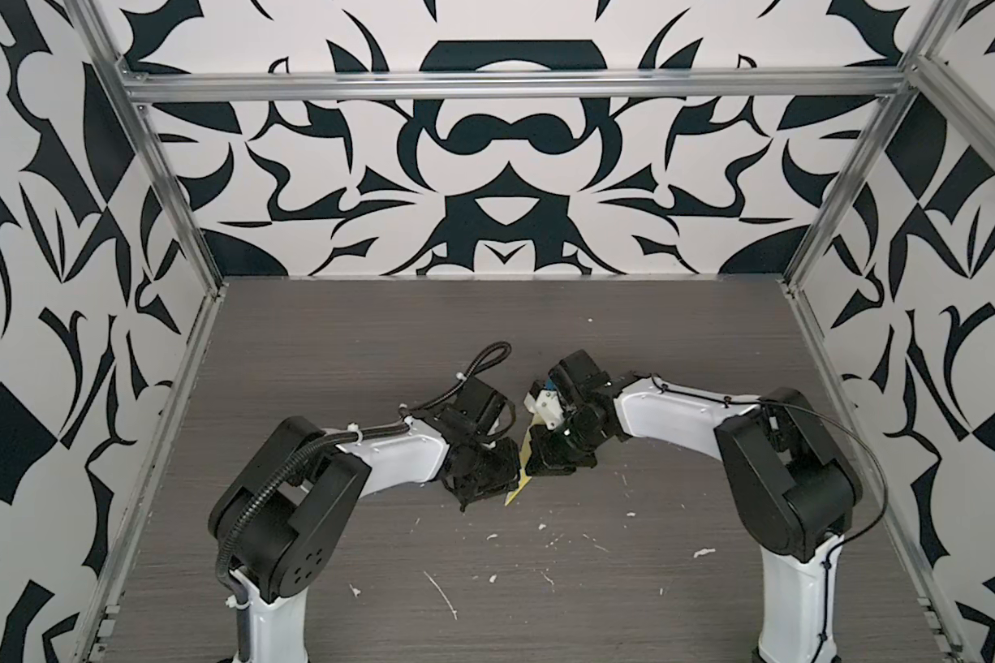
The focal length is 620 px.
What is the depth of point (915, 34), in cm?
91.8
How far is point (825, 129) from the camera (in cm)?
104.0
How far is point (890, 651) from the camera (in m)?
0.814
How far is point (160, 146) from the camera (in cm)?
104.3
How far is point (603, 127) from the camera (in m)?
1.043
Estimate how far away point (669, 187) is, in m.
1.144
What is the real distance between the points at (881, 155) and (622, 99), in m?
0.455
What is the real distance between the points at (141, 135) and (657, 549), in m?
1.043
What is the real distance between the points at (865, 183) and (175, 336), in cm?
128.7
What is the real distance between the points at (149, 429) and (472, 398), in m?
0.640
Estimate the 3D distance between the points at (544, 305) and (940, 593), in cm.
79.2
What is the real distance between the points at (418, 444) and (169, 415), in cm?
65.7
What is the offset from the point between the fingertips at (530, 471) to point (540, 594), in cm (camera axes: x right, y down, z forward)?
0.5, 14.6, -11.6
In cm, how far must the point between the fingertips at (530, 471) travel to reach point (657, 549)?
21.7
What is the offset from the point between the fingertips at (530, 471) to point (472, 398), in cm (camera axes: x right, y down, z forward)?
-8.9, -13.2, -17.9
